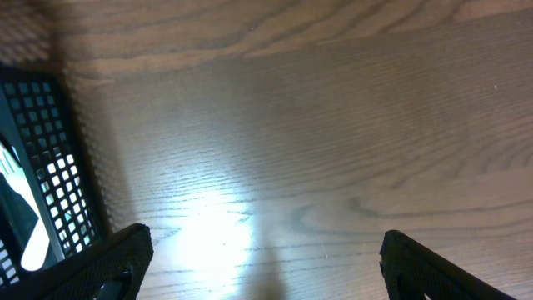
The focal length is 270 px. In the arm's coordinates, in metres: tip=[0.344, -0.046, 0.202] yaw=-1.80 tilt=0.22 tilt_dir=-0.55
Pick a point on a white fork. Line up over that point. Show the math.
White fork: pixel (34, 255)
Spot straight below the gripper: (251, 138)
Error right in the image ≈ -0.252 m
Error up in the image ≈ -0.135 m
Image right, in the arm's axes = (cos(yaw), sin(yaw)) = (cos(-1.80), sin(-1.80)) = (-0.227, -0.974)
Image up, in the arm's axes = (-sin(yaw), cos(yaw)) = (0.974, -0.227)
Move = error right · image right + error up · image up = -0.252 · (-0.227, -0.974) + (-0.135) · (0.974, -0.227) = (-0.074, 0.276) m
Goal = tip + move = (0.344, -0.046) + (-0.074, 0.276) = (0.270, 0.230) m
Distance to move = √((-0.074)² + 0.276²) = 0.286 m
Lined up to begin with (within 0.02 m)? 0.286 ≥ 0.02, so no
